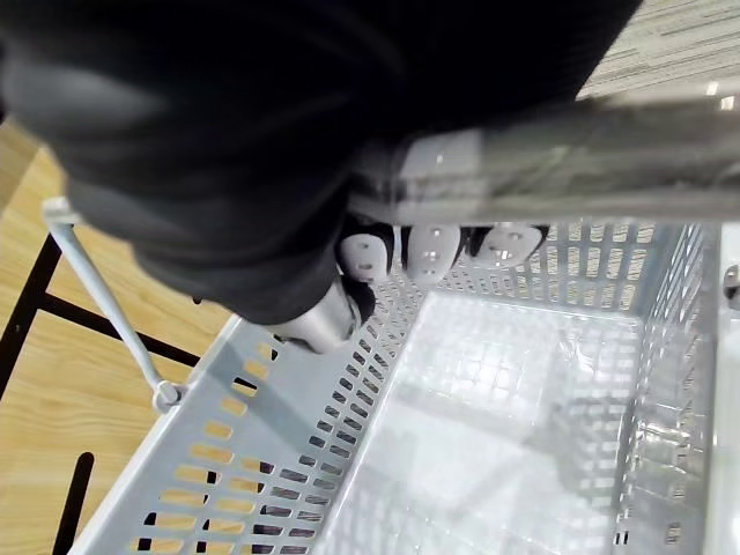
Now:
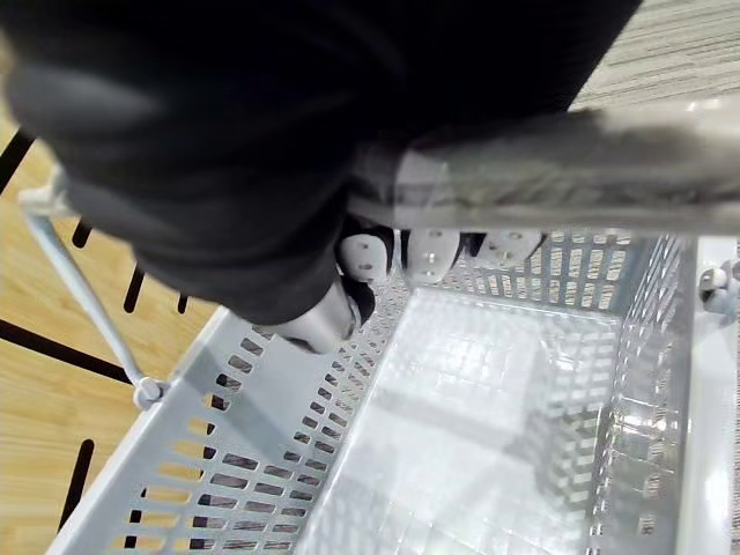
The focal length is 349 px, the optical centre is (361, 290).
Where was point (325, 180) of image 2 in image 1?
on the gripper
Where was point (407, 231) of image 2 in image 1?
on the gripper
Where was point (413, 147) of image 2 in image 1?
on the gripper
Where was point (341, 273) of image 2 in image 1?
on the gripper
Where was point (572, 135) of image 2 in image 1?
on the gripper
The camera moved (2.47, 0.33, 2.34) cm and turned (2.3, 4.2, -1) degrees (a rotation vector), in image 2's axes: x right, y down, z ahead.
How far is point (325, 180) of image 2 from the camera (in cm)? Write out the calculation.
Same point in image 1: it moves with the camera, so can't triangulate
Depth by eye ≈ 6.0 cm
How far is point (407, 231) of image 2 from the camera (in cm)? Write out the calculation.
Same point in image 1: it moves with the camera, so can't triangulate
Depth by eye ≈ 9.0 cm
